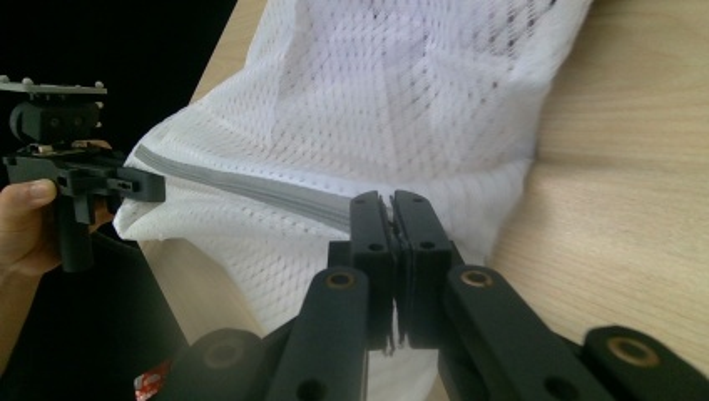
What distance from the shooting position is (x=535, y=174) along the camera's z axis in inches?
5.41

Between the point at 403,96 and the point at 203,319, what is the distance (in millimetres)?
239

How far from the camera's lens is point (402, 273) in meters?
0.080

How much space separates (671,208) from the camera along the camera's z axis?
109 mm

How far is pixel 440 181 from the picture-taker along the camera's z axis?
14.6 cm

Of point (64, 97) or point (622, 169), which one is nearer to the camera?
point (622, 169)

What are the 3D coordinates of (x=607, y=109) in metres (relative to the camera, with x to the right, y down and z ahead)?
(0.092, -0.033, 0.130)

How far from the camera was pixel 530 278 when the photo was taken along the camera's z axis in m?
0.130

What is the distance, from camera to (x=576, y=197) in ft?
0.416

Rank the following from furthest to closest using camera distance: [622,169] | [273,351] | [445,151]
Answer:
1. [445,151]
2. [622,169]
3. [273,351]

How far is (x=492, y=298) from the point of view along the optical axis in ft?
0.203

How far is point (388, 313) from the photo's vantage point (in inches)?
3.00

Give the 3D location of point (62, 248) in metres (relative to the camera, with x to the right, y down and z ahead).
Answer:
(-0.238, 0.039, 0.294)

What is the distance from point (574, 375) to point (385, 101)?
141mm

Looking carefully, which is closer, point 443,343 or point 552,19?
point 443,343

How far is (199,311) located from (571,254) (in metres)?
0.276
